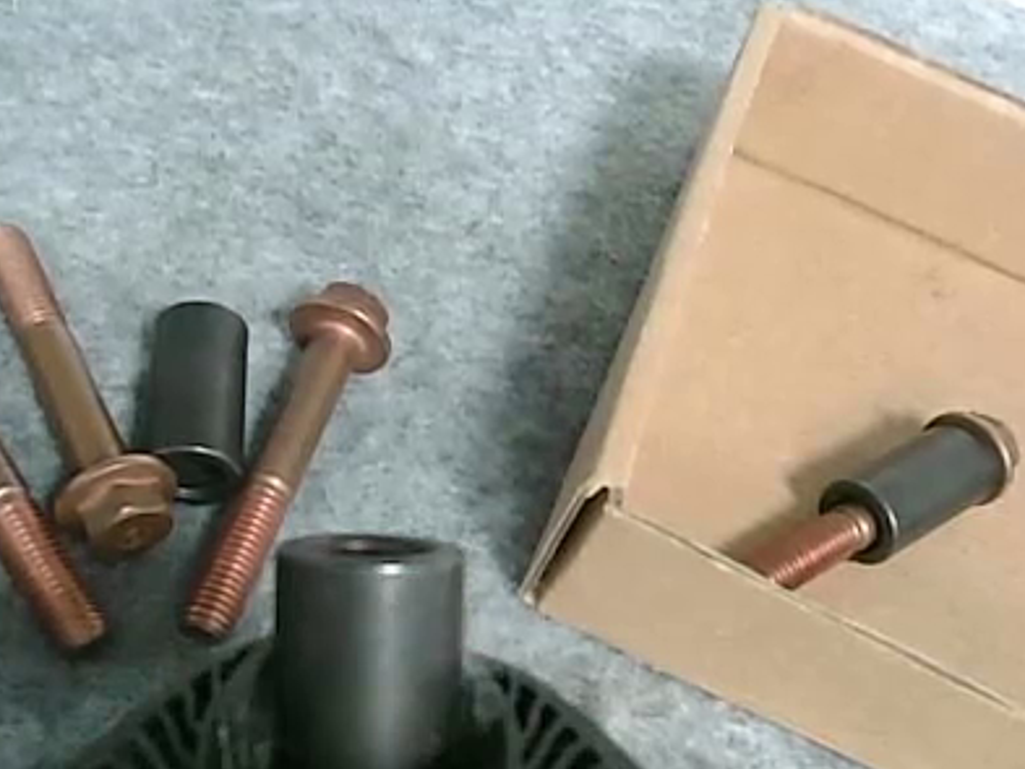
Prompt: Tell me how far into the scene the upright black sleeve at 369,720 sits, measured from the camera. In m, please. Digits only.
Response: 0.114

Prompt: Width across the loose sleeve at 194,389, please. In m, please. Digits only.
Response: 0.019

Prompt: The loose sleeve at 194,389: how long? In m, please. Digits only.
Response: 0.037

